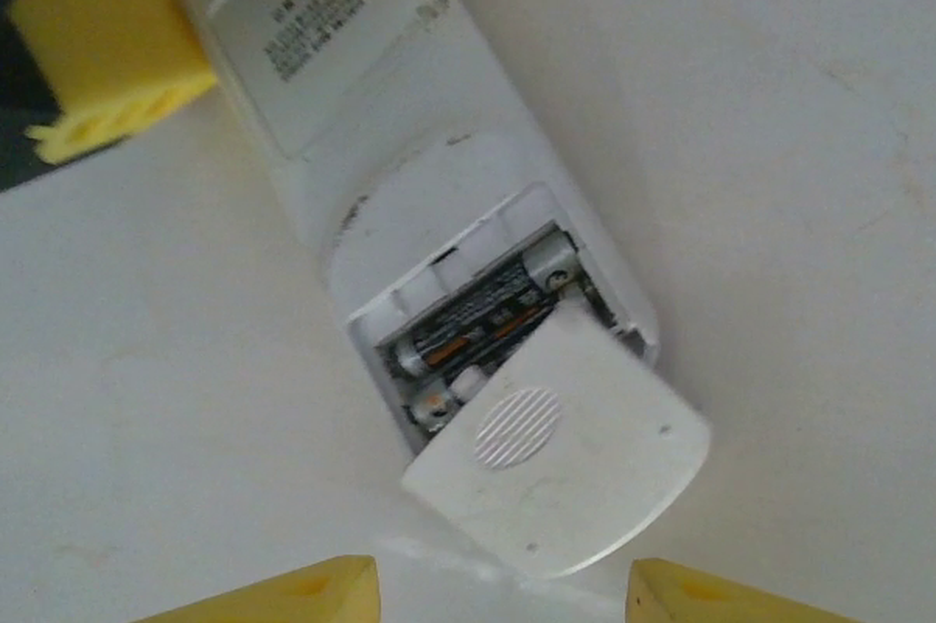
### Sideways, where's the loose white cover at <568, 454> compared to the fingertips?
1.1 centimeters right.

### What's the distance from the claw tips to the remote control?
About 7.4 centimeters.

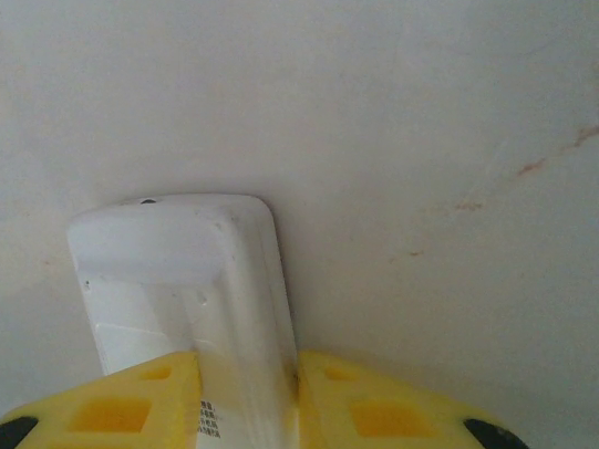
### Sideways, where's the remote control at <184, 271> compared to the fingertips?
1.2 centimeters left.

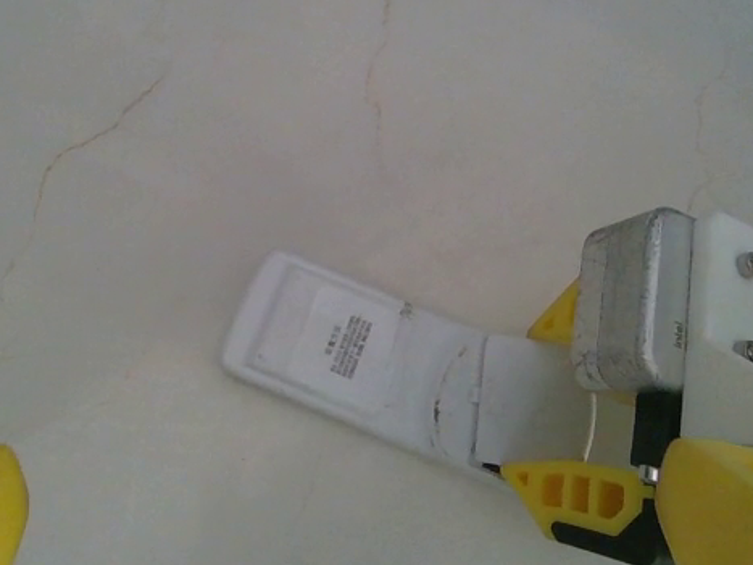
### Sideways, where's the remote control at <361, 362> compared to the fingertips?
1.0 centimeters right.

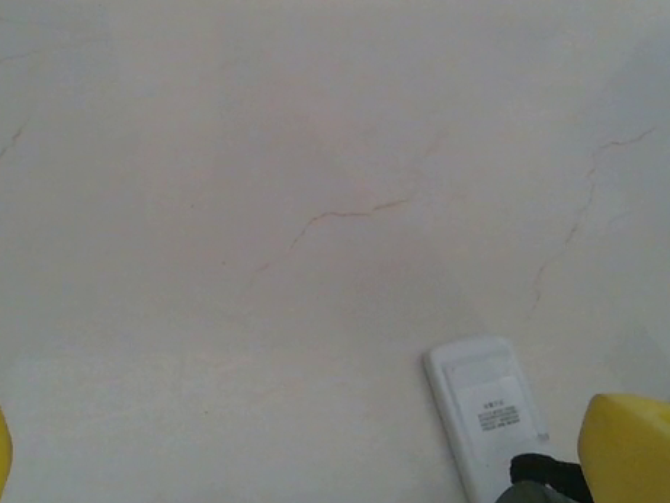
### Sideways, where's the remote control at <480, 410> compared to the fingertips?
10.8 centimeters right.

